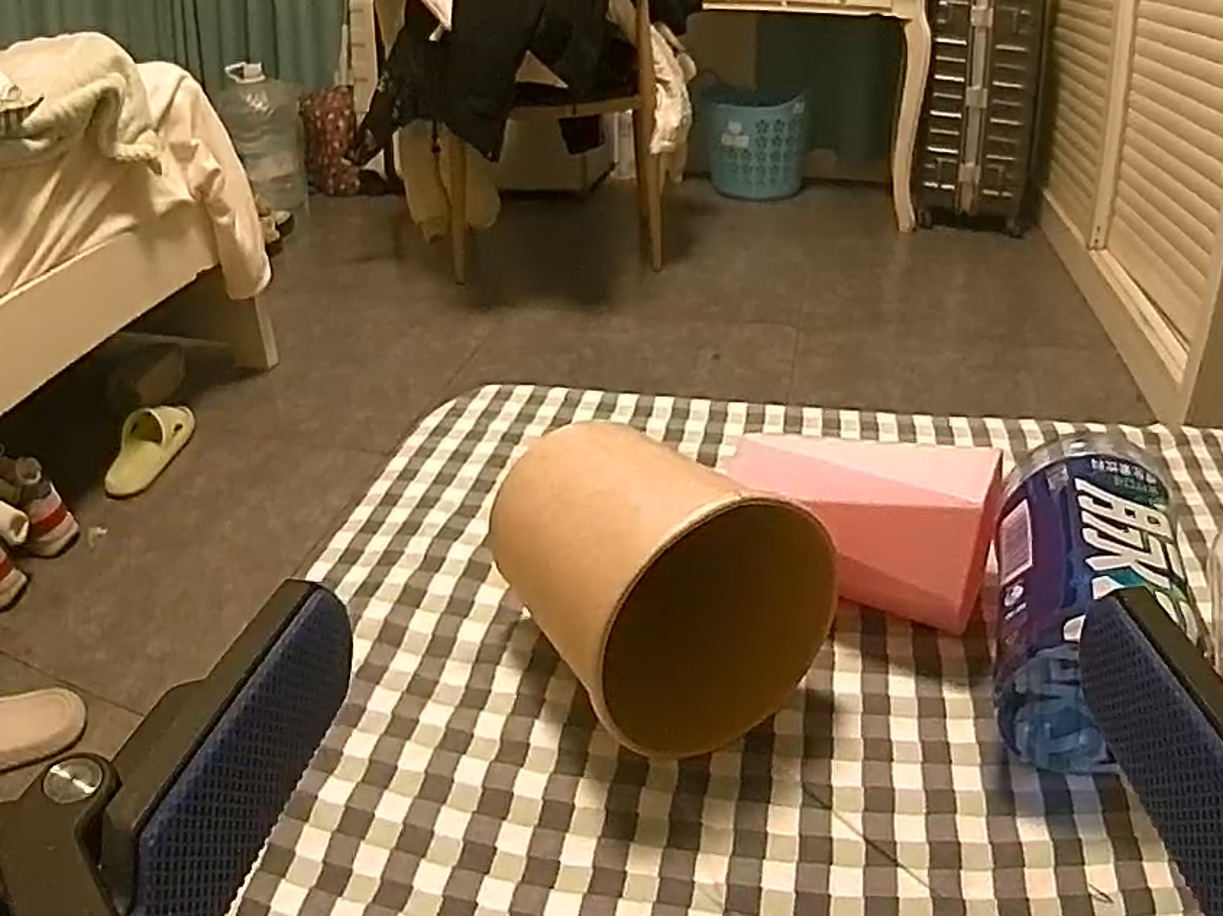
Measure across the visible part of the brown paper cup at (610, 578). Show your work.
Physical size ≈ 11.3 cm
Endpoints: (490, 522), (807, 670)
Size in the image = sqrt((807 - 490)^2 + (670 - 522)^2) = 350 px
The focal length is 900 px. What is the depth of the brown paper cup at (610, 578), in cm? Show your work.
Depth = focal length * physical size / size in the image = 900 * 11.3 / 350 = 29.1 cm
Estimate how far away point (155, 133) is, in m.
1.156
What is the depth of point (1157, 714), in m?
0.085
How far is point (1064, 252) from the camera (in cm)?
215.2
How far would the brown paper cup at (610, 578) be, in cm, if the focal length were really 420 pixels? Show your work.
Depth = focal length * physical size / size in the image = 420 * 11.3 / 350 = 13.6 cm
